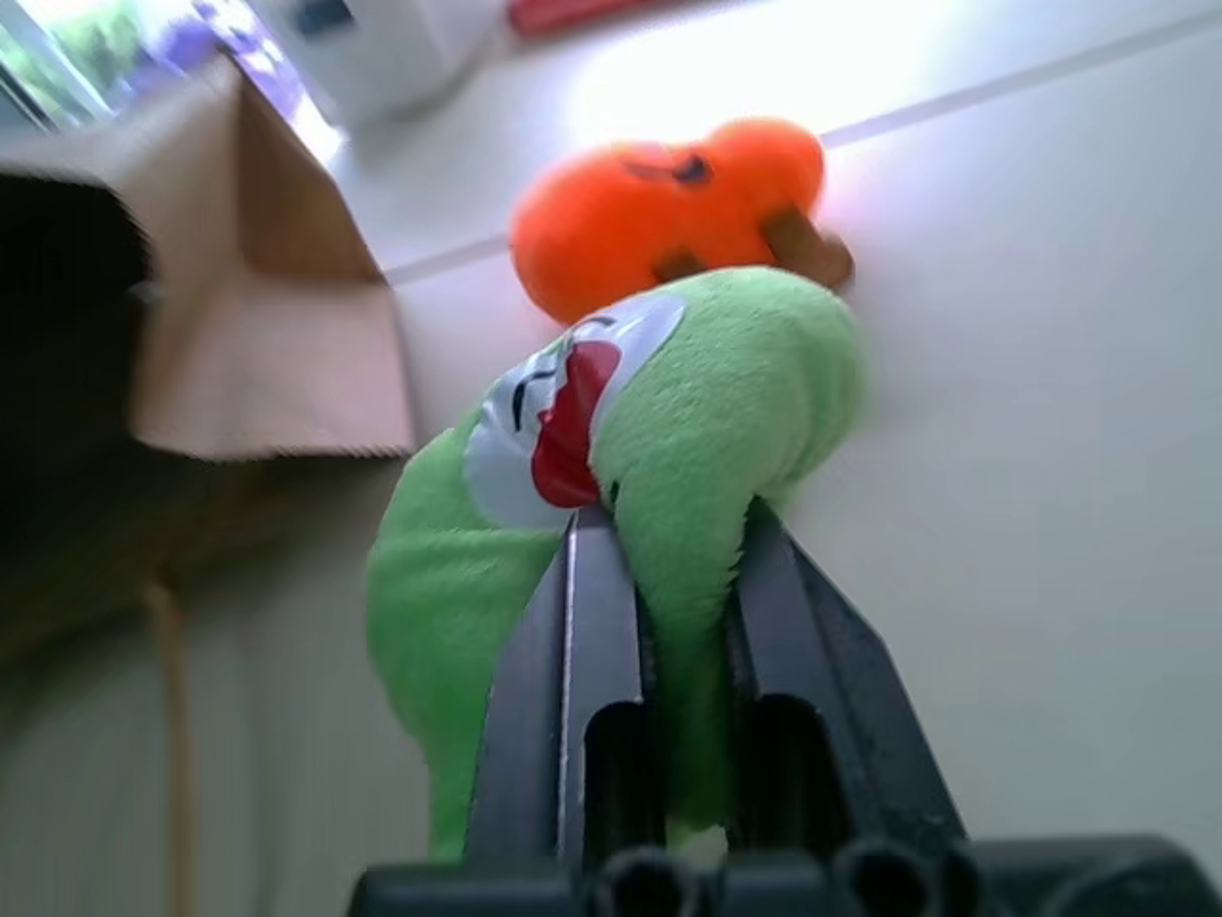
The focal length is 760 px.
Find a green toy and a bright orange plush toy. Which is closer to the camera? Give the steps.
Green toy: pixel (690, 402), depth ≈ 8.3 cm
Bright orange plush toy: pixel (631, 218), depth ≈ 21.1 cm
Comparison: 8.3 < 21.1
Closer to the camera: green toy
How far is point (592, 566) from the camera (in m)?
0.076
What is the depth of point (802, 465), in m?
0.094
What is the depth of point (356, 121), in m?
0.438
